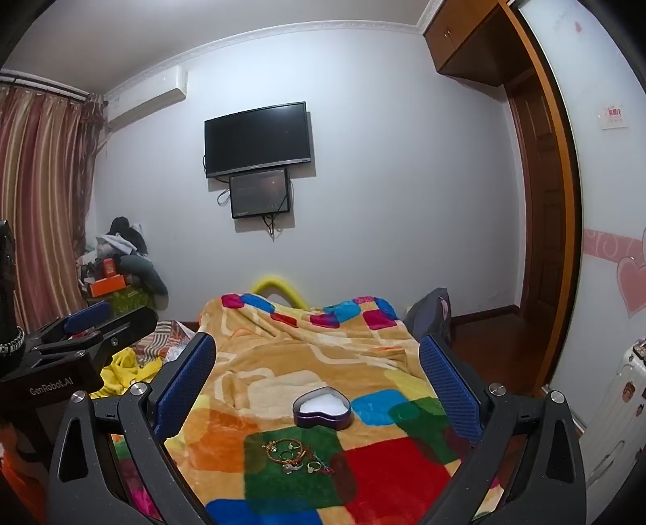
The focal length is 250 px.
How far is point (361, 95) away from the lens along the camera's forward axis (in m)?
1.432

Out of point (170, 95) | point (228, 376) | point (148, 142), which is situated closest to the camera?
point (228, 376)

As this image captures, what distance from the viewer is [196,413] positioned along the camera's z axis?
0.354 metres

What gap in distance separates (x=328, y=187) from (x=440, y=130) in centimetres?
96.4

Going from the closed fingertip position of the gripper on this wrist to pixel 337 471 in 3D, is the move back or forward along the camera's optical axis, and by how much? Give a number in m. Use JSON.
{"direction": "forward", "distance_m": 0.133}

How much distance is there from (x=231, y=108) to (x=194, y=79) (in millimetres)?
521

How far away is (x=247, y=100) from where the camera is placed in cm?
146.3

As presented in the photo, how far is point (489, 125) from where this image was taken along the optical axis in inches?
55.48

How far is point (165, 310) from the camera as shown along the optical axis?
1811 mm

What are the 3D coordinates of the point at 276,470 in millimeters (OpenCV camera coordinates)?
(-54, 292, 269)

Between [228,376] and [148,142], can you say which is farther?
[148,142]

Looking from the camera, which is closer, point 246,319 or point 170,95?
point 246,319

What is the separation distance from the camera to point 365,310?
0.951m

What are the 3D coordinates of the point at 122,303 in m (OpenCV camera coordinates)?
(-1.352, 0.252, 1.368)

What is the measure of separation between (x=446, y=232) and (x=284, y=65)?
5.668 ft

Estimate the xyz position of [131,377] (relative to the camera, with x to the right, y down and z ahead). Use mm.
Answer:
(-587, 352, 580)

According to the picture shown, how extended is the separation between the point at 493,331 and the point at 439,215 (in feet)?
3.337

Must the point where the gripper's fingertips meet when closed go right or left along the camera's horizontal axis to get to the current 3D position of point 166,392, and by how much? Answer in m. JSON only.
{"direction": "left", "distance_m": 0.058}

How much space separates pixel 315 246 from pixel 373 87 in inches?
49.15

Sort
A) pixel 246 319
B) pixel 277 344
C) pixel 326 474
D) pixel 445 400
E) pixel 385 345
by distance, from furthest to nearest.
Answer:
pixel 246 319 → pixel 385 345 → pixel 277 344 → pixel 326 474 → pixel 445 400

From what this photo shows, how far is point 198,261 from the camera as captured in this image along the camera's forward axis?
171.4 centimetres

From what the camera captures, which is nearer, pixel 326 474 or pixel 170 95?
pixel 326 474

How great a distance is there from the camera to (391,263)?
1.670 metres

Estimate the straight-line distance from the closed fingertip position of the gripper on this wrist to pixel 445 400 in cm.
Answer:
7.4

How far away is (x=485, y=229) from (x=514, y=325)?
0.847 m

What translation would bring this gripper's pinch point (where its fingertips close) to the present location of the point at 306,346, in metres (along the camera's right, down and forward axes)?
(-0.021, 0.169, 0.496)

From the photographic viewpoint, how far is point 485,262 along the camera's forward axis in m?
1.649
